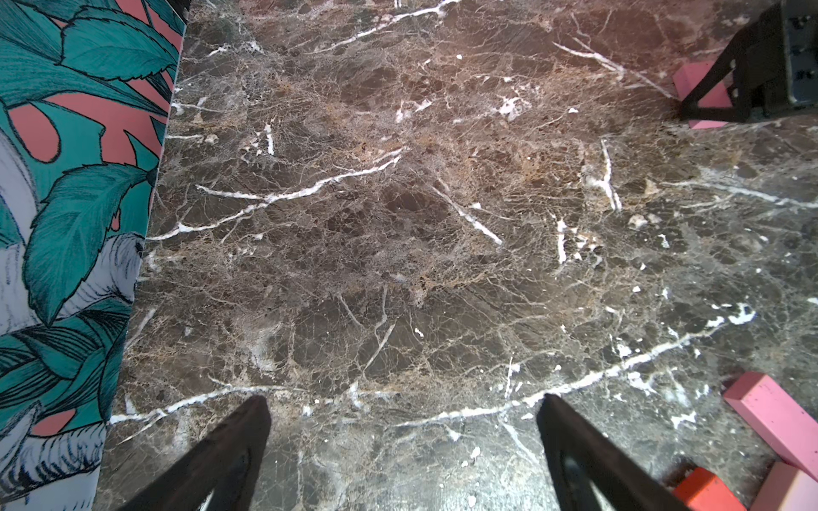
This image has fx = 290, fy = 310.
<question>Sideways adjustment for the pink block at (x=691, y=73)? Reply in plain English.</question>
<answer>28.3cm right or so.</answer>
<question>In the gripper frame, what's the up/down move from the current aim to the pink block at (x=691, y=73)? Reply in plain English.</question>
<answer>Estimate: 10.4cm up.</answer>
